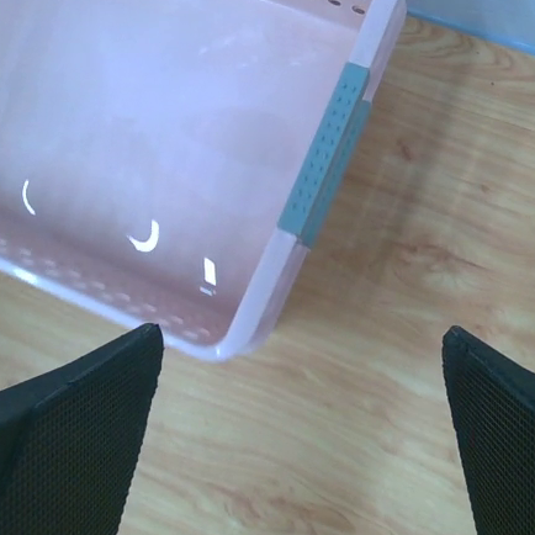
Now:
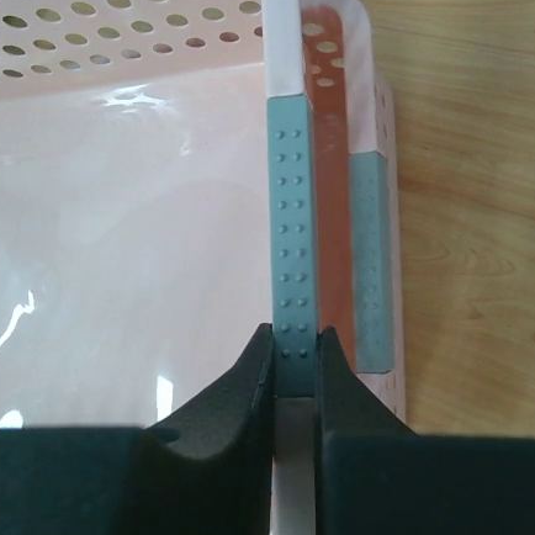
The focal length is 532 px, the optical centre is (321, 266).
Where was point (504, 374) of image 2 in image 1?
[311, 281]
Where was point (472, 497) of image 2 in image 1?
on the gripper
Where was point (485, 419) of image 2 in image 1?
[296, 315]
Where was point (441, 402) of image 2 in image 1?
hidden
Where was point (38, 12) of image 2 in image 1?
out of view
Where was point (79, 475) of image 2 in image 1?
on the gripper
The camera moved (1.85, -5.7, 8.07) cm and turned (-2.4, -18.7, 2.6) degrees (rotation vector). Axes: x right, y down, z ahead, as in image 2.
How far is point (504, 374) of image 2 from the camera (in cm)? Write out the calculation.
Same point in image 1: (311, 281)
Lens distortion: small
Corrected for the turn = (311, 281) rotated by (2.4, 18.7, -2.6) degrees = (490, 255)
Disparity in y = 255 − 374 = -119 px
Pixels from centre = 255 − 266 = -11 px
Depth = (focal length × move down − pixels from centre × move ahead) / disparity = (532 × (-5.7) − (-11) × 8.07) / (-119) = (-3032.4 − (-88.77)) / (-119) = -2943.63 / (-119) = 24.7 cm
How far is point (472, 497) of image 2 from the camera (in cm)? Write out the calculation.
Same point in image 1: it moves with the camera, so can't triangulate
Estimated depth ≈ 3.1 cm
